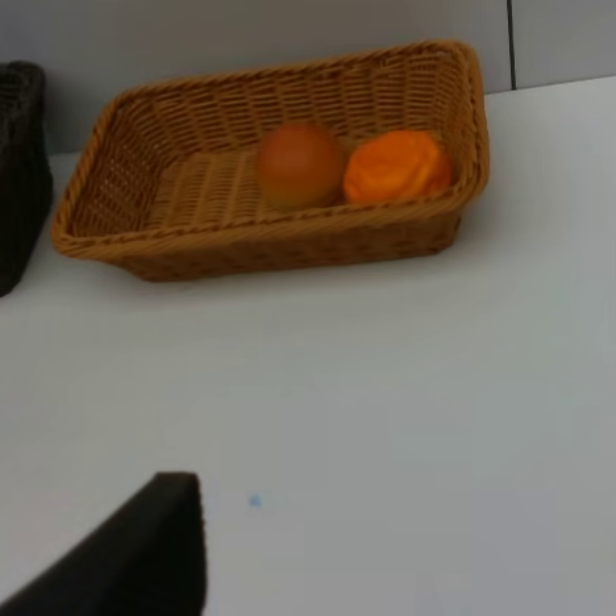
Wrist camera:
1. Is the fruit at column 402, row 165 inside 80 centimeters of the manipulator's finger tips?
yes
